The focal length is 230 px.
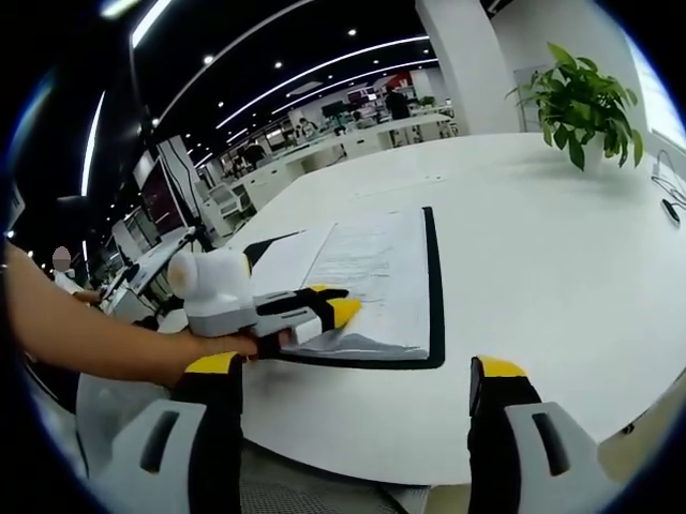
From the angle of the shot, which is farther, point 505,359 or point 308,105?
point 308,105

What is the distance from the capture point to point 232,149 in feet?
15.954

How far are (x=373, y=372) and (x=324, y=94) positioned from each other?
23.438 ft

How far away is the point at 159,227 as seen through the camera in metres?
0.613

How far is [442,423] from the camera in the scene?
5.42 inches

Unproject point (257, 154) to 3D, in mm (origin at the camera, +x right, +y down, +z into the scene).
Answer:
(-2189, -2500, 4514)

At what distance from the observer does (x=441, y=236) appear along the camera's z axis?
332mm

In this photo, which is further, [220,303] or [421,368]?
[421,368]

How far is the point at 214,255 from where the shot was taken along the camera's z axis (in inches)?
6.32

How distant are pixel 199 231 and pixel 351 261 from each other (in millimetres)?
556

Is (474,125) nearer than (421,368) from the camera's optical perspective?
No

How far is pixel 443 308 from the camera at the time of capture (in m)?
0.228

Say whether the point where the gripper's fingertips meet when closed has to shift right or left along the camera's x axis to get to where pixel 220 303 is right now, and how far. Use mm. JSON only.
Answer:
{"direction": "left", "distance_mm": 109}

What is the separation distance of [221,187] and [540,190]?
3.591 metres

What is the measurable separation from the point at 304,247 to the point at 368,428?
0.350m

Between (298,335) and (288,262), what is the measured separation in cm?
24.6

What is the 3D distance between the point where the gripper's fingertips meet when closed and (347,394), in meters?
0.090

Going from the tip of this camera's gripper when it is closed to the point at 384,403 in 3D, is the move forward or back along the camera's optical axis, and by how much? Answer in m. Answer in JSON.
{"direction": "forward", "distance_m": 0.046}

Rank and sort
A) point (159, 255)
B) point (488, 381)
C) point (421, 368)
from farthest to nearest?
point (159, 255), point (421, 368), point (488, 381)

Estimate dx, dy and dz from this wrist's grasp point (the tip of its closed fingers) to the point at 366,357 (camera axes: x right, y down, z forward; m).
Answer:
(0.010, 0.033, 0.087)

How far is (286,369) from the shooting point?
0.233 m

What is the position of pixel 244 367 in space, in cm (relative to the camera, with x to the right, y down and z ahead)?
(-14.1, 14.0, 25.2)

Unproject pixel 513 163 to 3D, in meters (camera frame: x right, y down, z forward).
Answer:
(0.459, -0.281, 0.475)

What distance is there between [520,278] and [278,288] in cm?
35.3

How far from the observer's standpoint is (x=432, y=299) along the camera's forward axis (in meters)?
0.242

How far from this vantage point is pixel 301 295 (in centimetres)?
25.9

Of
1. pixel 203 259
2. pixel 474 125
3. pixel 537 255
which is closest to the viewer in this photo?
pixel 203 259
